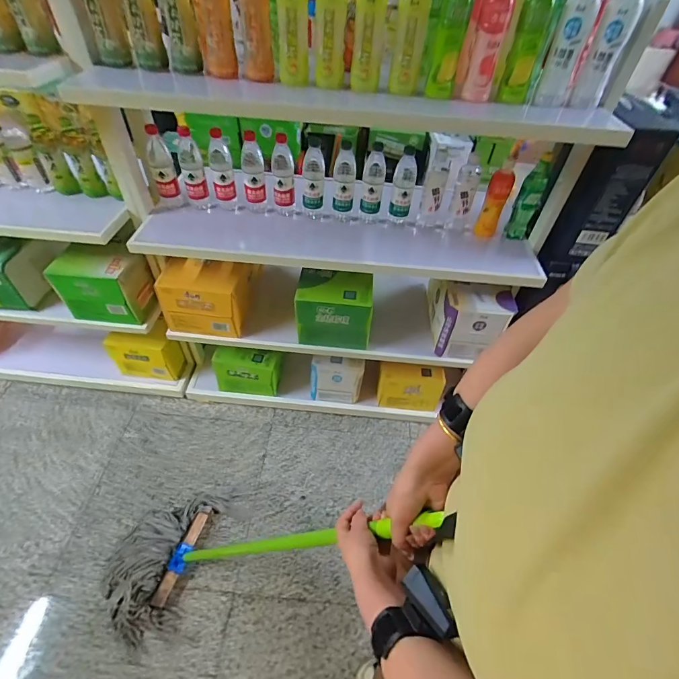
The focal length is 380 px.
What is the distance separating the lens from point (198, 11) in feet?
2.454

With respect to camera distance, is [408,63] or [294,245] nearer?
[408,63]

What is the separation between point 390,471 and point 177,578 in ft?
2.600

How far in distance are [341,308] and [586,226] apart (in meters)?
0.700

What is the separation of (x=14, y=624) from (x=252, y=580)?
2.223 feet

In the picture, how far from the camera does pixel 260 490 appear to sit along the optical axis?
1377mm

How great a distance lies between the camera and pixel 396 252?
1238 mm

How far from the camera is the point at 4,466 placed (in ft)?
4.539

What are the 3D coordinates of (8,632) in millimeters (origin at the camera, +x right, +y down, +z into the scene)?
(-949, 841, 1075)

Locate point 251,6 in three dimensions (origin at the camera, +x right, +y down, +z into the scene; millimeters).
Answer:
(-166, -630, 710)

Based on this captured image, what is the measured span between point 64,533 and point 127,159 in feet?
3.950

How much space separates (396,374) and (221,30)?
3.675ft

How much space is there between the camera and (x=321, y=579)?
1.196 m

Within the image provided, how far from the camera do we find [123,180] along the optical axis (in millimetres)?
1090

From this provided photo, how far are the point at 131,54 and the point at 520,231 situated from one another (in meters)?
1.106

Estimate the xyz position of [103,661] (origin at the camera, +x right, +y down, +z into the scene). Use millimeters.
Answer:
(-653, 889, 1037)

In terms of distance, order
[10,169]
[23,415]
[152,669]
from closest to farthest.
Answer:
[152,669]
[10,169]
[23,415]

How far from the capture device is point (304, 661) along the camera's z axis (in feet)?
3.476

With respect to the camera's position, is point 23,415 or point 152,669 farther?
point 23,415

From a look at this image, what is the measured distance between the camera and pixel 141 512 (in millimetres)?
1302

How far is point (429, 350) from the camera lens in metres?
1.298

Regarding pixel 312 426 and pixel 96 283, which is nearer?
pixel 96 283

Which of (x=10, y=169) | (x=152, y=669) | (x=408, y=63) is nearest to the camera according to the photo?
(x=408, y=63)
